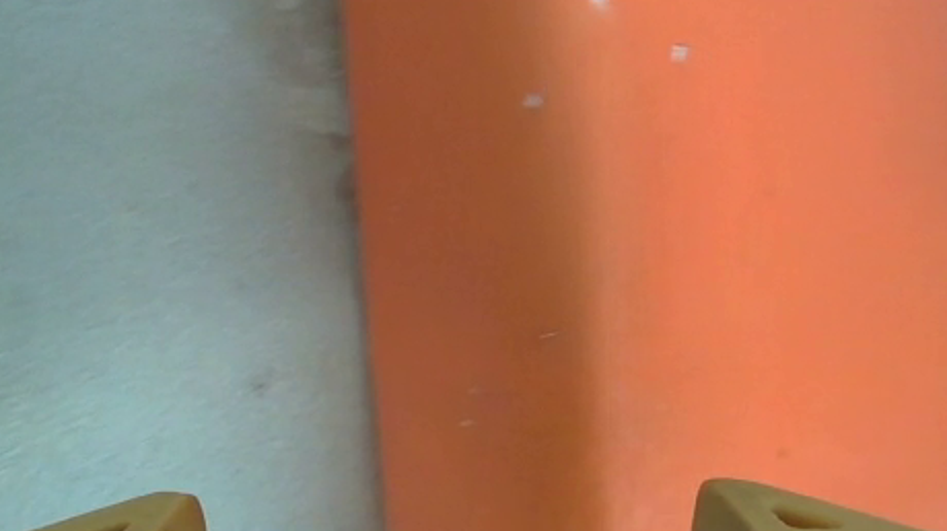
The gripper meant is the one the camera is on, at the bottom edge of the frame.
> sideways offset the paper @ <692, 215> vs gripper
1. left 1.6 inches
2. right 1.6 inches
2.
> Along the approach vector, what's the offset from the TCP to the paper @ <692, 215>?
1. 8.7 inches
2. 1.8 inches
3. 4.0 inches
2.
> Where does the paper @ <692, 215> lie vertically with respect to the gripper's line of approach, according to the wrist camera in inches?
Up 0.7 inches
